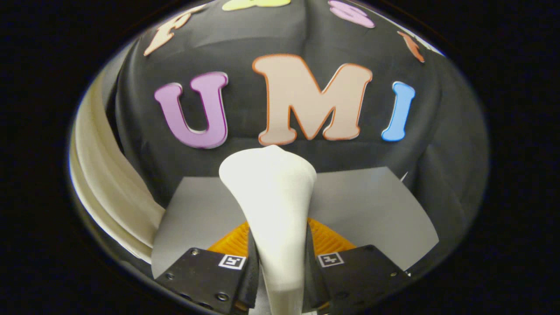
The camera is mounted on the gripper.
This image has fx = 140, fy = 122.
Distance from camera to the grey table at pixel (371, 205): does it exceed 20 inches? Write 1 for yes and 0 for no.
0
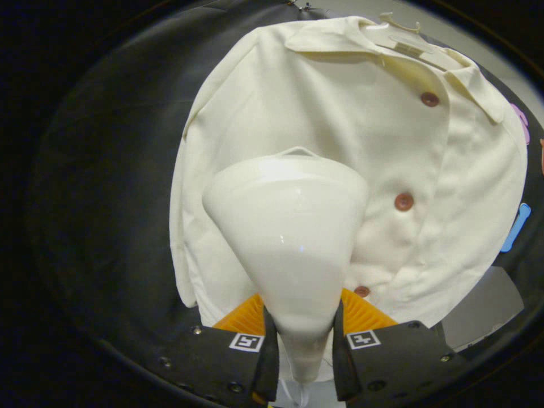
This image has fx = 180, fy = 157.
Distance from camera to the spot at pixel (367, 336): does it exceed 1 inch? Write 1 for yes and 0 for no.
1
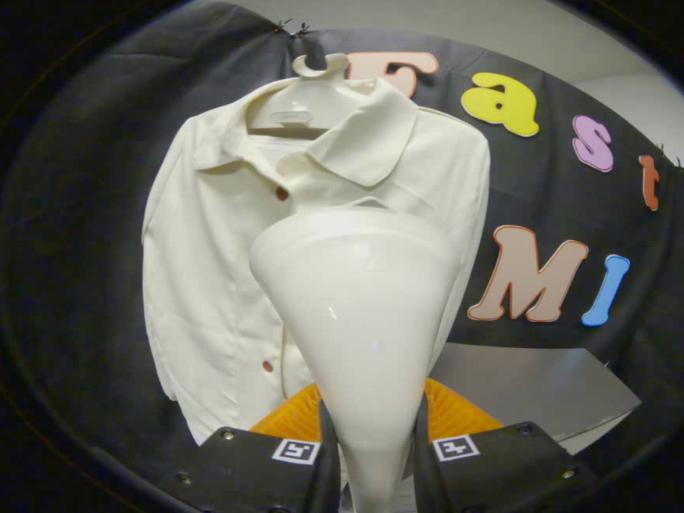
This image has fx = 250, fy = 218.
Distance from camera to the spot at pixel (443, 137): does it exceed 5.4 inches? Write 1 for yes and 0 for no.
1
